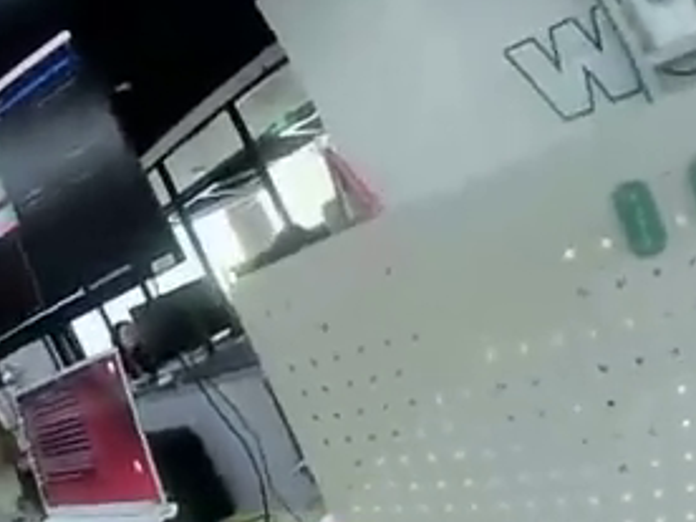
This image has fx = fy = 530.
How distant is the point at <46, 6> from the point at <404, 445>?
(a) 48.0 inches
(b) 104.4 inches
(b) 104.4 inches
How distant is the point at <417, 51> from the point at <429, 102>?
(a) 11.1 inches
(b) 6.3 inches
(a) 11.1 inches
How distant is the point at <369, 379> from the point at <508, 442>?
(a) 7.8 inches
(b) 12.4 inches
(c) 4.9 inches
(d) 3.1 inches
(c) 4.9 inches
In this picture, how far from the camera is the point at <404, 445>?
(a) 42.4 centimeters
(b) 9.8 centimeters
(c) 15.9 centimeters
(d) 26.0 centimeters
(a) 42.4 centimeters
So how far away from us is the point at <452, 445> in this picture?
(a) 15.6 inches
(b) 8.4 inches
(a) 15.6 inches
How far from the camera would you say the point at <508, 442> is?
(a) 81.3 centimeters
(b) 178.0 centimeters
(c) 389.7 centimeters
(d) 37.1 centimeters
(d) 37.1 centimeters
